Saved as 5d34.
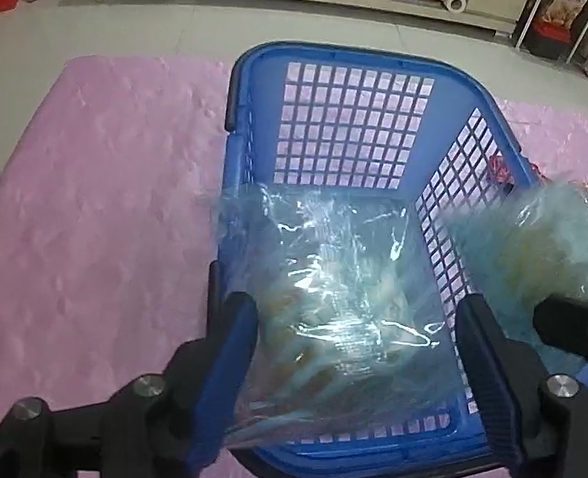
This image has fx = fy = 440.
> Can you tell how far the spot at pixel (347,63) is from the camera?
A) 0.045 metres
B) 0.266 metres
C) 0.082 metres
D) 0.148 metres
B
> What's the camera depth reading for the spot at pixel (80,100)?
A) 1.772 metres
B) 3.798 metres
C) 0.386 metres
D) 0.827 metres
C
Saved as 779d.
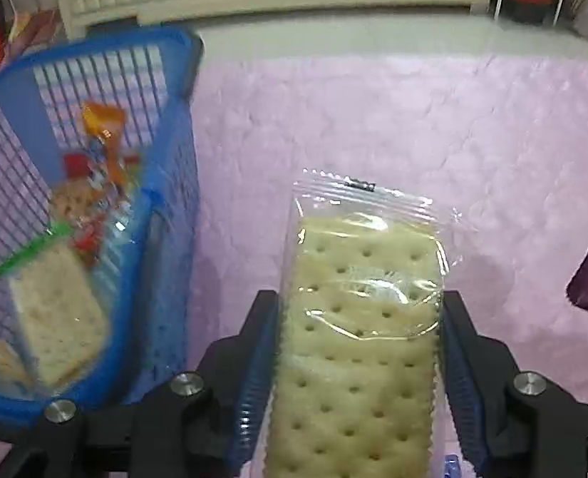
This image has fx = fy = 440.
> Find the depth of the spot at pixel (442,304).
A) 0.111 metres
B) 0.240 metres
A
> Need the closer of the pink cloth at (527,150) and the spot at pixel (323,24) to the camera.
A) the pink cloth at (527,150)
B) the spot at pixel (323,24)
A
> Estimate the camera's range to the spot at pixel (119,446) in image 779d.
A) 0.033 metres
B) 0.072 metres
B
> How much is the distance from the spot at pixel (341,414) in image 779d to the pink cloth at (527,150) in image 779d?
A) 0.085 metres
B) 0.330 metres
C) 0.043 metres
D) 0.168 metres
B
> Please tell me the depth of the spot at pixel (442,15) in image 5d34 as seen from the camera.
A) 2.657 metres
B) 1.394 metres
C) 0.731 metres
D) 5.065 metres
B
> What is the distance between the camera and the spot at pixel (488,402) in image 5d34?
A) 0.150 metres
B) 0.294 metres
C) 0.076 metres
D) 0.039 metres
C
